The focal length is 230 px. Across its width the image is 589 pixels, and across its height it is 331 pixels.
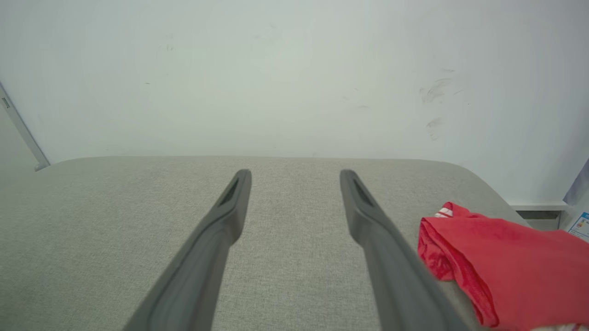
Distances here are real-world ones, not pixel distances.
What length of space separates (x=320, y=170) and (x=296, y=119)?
26.7cm

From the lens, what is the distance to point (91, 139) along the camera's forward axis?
0.82 meters

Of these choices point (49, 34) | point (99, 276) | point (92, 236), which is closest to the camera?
point (99, 276)

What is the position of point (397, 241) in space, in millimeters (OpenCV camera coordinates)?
(33, 25, 71)

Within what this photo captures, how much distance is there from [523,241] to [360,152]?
480mm

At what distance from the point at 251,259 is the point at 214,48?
570 millimetres

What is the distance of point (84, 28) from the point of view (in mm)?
619

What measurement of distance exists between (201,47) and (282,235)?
569mm

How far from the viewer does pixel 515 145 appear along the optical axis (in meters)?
0.64

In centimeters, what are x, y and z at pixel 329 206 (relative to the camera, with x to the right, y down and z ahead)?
(5.8, 7.1, 36.0)

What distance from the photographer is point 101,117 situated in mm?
764

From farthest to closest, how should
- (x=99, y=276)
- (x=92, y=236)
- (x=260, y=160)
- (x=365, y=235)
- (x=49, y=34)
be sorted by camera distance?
(x=49, y=34) > (x=260, y=160) > (x=92, y=236) > (x=99, y=276) > (x=365, y=235)

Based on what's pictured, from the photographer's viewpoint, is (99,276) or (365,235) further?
(99,276)

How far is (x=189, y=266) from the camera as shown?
0.06 m

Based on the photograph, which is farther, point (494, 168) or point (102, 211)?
point (494, 168)

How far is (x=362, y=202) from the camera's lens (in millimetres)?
86

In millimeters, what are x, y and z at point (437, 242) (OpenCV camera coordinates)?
(178, 99, 271)

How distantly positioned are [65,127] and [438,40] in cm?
125.9

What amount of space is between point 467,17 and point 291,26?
424 millimetres

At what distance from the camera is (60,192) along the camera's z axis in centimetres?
43.9

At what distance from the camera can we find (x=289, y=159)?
1.764 ft

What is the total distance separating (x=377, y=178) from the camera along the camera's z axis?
43.7 centimetres

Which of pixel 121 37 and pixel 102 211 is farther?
pixel 121 37
